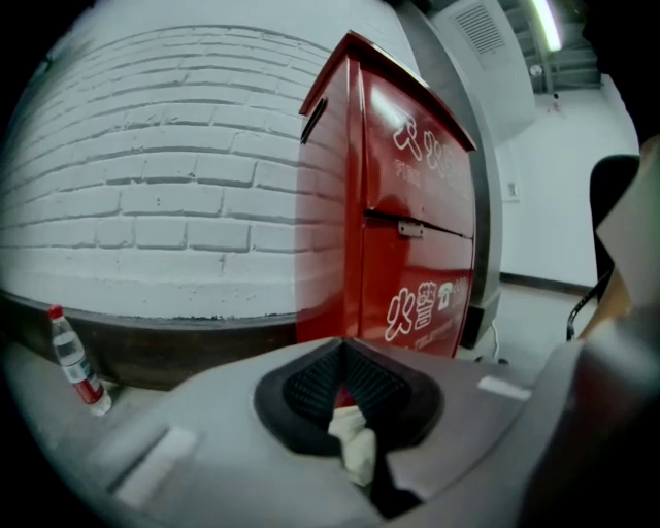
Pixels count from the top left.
1. what is distance of the spot at 256,289 to the camera
Use a full sentence.
Seen from the camera, the spot at 256,289 lies at a depth of 11.4 inches.
2. what is distance of the spot at 277,191 to the camera
Use a full sentence.
Seen from the camera, the spot at 277,191 lies at a depth of 11.5 inches.
3. what is distance of the spot at 382,253 to the camera
Use a full sentence.
Seen from the camera, the spot at 382,253 lies at a depth of 5.1 inches.
4. what is distance of the spot at 467,298 to the camera
Use a full sentence.
Seen from the camera, the spot at 467,298 lies at a depth of 10.3 inches.
5. what is distance of the spot at 394,159 to the camera
Use a full sentence.
Seen from the camera, the spot at 394,159 lies at a depth of 4.8 inches.
6. what is distance of the spot at 250,233 to the camera
Use a full sentence.
Seen from the camera, the spot at 250,233 lies at a depth of 10.9 inches.
7. Checking: how far is the spot at 254,169 from my camera right now? Use a full sentence.
From the viewpoint of this photo, the spot at 254,169 is 10.4 inches away.
8. What's the distance between the spot at 382,253 and the spot at 256,289? Use a full sentence.
distance from the spot at 382,253 to the spot at 256,289 is roughly 10.3 inches
